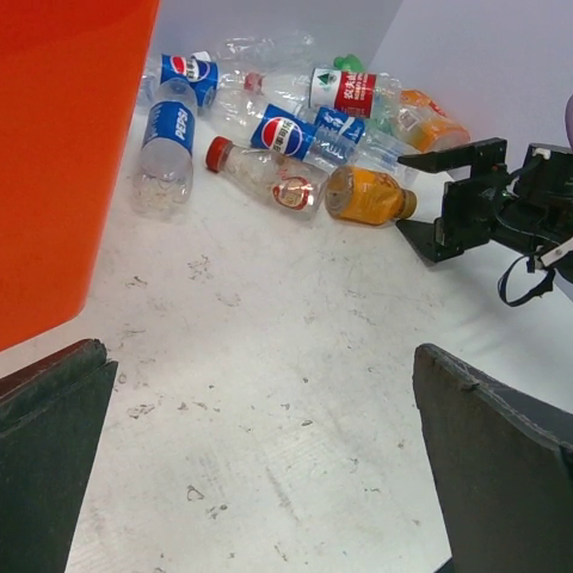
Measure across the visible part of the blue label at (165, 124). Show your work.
Actual size ≈ 5.0 cm
Edges: (149, 121), (193, 129)
Apparent size = √((193 - 149)² + (129 - 121)²) = 45 px
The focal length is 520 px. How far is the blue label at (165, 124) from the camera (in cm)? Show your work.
Depth = focal length × actual size / apparent size = 520 × 5.0 / 45 = 57.8 cm
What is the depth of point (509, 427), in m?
0.086
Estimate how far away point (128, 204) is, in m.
0.559
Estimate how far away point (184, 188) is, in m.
0.551
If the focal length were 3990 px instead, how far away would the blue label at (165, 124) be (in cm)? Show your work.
Depth = focal length × actual size / apparent size = 3990 × 5.0 / 45 = 443.3 cm
